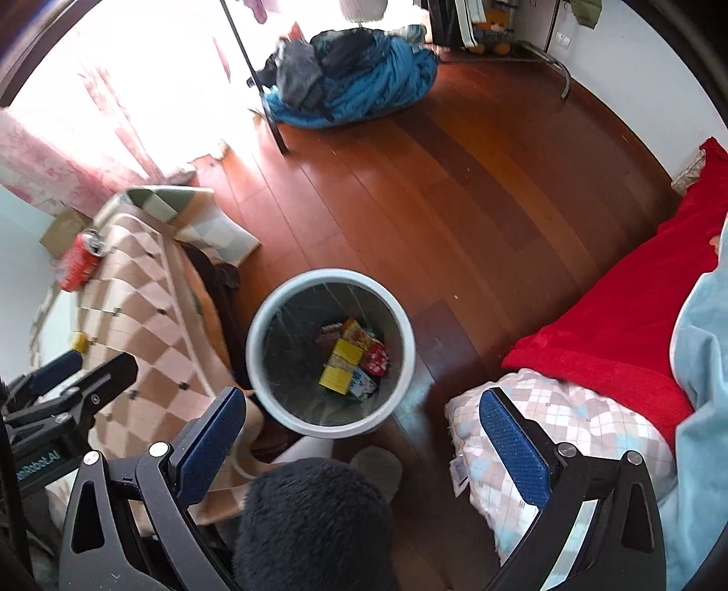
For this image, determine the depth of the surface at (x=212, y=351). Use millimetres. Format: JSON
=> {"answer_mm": 397}
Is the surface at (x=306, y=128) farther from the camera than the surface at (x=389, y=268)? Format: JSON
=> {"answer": true}
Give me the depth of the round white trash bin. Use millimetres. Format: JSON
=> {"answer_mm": 424}
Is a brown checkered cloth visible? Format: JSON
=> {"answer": true}
